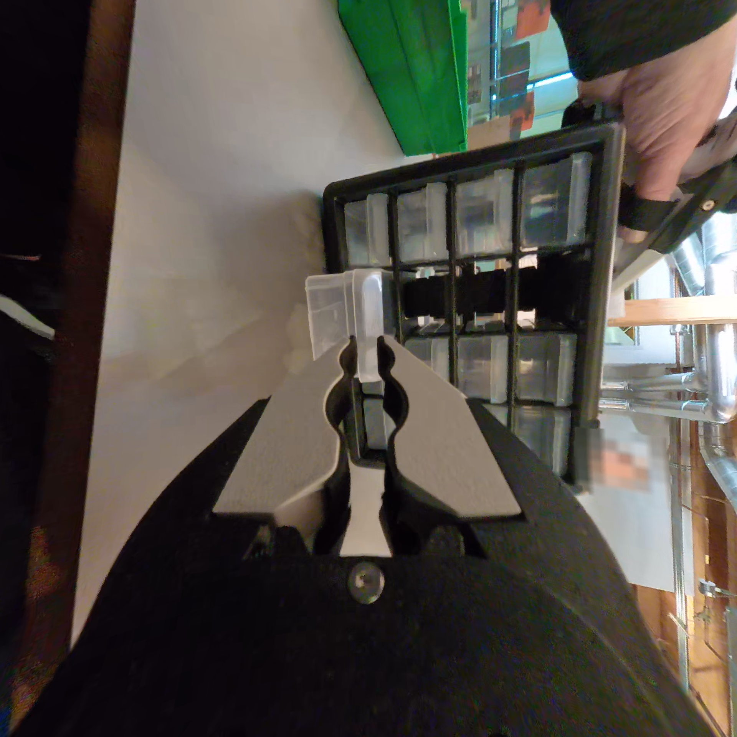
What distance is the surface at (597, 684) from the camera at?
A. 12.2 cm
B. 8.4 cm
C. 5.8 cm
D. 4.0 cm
D. 4.0 cm
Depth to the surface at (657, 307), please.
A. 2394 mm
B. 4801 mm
A. 2394 mm
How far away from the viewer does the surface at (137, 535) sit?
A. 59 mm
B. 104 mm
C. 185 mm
A. 59 mm
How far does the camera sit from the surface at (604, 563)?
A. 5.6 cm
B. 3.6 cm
A. 5.6 cm
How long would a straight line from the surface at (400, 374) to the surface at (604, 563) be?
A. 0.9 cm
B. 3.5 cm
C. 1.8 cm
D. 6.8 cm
D. 6.8 cm
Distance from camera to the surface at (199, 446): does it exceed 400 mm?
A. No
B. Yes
A. No
